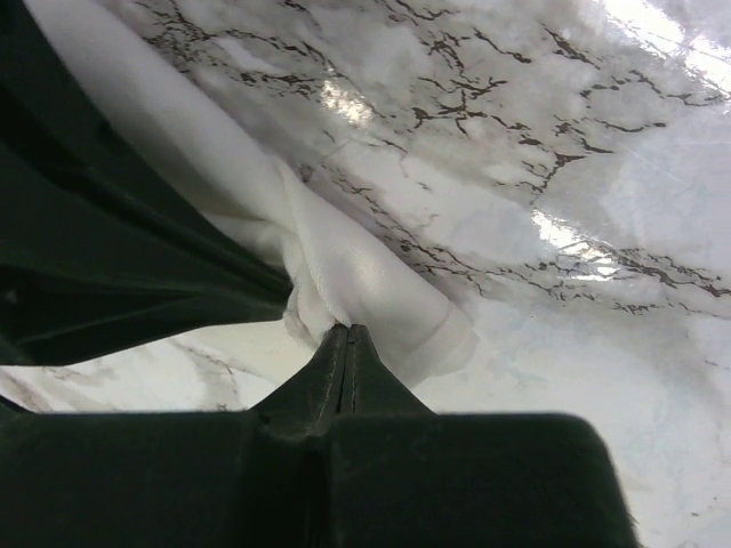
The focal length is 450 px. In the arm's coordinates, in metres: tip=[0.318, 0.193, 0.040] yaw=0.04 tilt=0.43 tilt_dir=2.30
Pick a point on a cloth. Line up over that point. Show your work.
Cloth: at (348, 280)
Going straight down, the gripper lands at: (370, 295)
Gap right in the picture ≈ -0.001 m
Gap up in the picture ≈ 0.020 m
Picture right, in the arm's axes = (cos(yaw), sin(yaw)) = (cos(0.04), sin(0.04)) = (0.999, 0.040)
Picture up, in the arm's axes = (-sin(yaw), cos(yaw)) = (-0.040, 0.999)
Move = gap right × picture right + gap up × picture up = -0.001 × (0.999, 0.040) + 0.020 × (-0.040, 0.999) = (-0.002, 0.020) m
New position = tip + move = (0.318, 0.193) + (-0.002, 0.020) = (0.316, 0.213) m
Distance to move = √((-0.002)² + 0.020²) = 0.02010 m
Lined up before the move (within 0.02 m)? 0.02010 ≥ 0.02, so no
